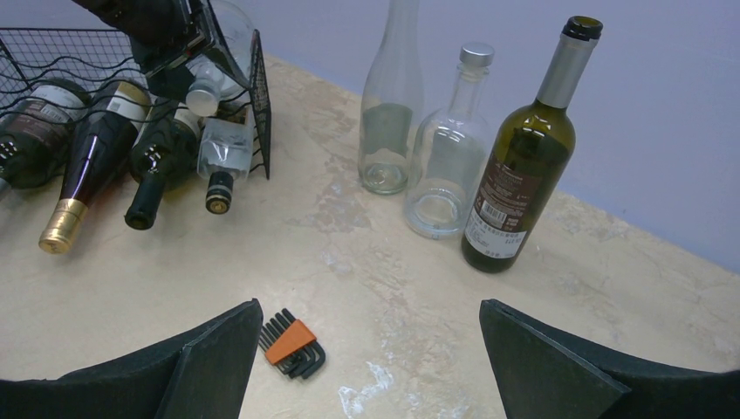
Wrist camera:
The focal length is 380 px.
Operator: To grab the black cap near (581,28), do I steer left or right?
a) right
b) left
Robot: a
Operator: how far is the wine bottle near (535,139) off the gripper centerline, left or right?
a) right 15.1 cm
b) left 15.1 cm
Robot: a
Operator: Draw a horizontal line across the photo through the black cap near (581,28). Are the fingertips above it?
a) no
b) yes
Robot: a
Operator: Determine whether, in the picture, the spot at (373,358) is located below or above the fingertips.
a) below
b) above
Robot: a
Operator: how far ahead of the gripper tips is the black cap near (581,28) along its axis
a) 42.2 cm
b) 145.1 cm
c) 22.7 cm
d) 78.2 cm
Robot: c
